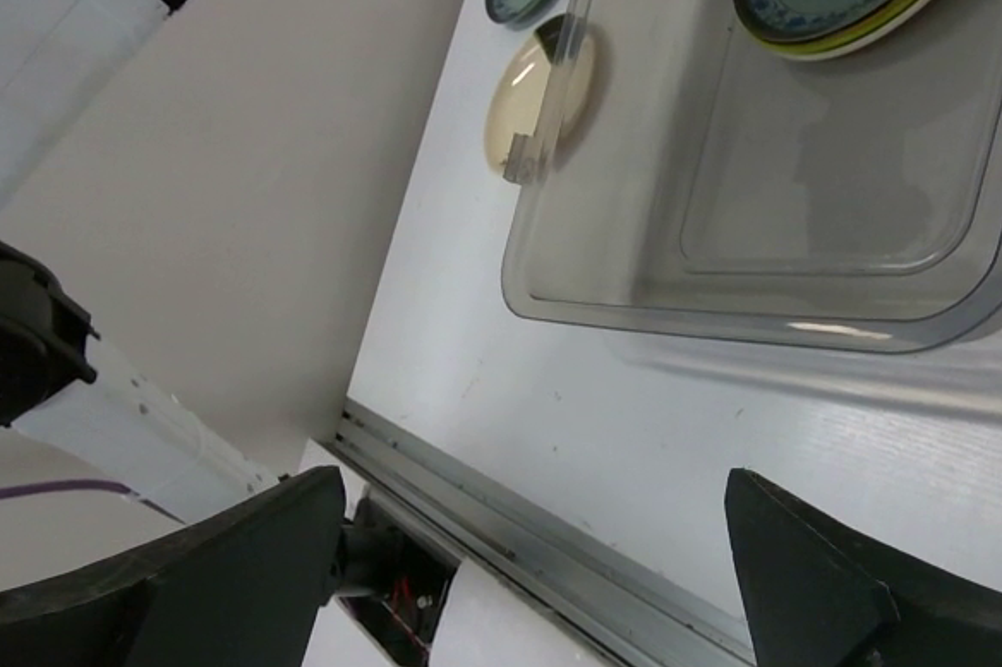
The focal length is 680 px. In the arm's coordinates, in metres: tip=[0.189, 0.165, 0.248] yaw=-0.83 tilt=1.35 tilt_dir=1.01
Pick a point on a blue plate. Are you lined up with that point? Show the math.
Blue plate: at (779, 16)
Spot straight below the gripper: (951, 561)
Offset right in the image ≈ -0.021 m
Offset up in the image ≈ 0.305 m
Image right, in the arm's axes = (cos(yaw), sin(yaw)) = (cos(-0.83), sin(-0.83)) = (0.675, -0.738)
Image up, in the arm's axes = (-sin(yaw), cos(yaw)) = (0.738, 0.675)
Move = offset right × image right + offset up × image up = -0.021 × (0.675, -0.738) + 0.305 × (0.738, 0.675) = (0.211, 0.221) m
New position = tip + move = (0.189, 0.165) + (0.211, 0.221) = (0.400, 0.386) m
Distance to move = √(0.211² + 0.221²) = 0.306 m
Lined up (within 0.02 m)? 0.306 ≥ 0.02, so no
